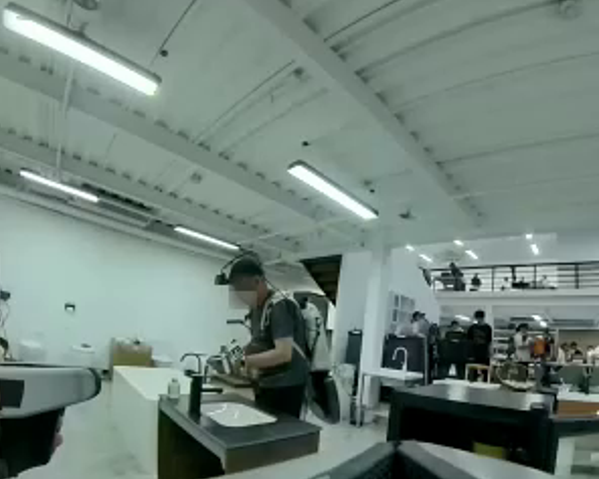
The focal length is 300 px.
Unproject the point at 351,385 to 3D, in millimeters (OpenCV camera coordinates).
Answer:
(676, 2150, 4162)

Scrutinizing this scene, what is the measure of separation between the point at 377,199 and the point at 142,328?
485.8 cm

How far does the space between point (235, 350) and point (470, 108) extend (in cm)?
232.3

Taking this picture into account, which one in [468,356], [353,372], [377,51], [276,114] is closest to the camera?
[377,51]

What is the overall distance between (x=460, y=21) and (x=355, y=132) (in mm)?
1352

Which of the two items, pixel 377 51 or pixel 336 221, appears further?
pixel 336 221

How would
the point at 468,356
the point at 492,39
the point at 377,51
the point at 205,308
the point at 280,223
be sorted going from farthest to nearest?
1. the point at 205,308
2. the point at 280,223
3. the point at 468,356
4. the point at 377,51
5. the point at 492,39

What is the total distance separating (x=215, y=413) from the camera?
1.39m

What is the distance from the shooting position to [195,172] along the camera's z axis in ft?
13.62

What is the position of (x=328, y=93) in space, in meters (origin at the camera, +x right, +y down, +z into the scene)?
(0.179, -1.127, 2.325)

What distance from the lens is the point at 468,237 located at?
3.68 metres

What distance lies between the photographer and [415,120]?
2318mm

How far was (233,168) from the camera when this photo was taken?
12.154 feet

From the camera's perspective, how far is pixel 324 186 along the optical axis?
3084 millimetres

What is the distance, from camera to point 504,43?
55.74 inches

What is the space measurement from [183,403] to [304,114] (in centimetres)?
228.5

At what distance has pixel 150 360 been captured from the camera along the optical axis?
5.25m

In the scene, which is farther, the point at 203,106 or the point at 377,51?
the point at 203,106

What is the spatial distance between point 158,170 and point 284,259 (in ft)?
8.17

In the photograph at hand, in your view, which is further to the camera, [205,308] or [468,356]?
[205,308]

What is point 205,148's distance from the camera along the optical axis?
11.417ft

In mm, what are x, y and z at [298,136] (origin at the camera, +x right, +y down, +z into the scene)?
(-35, -975, 2950)

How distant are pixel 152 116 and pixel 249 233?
9.600 ft
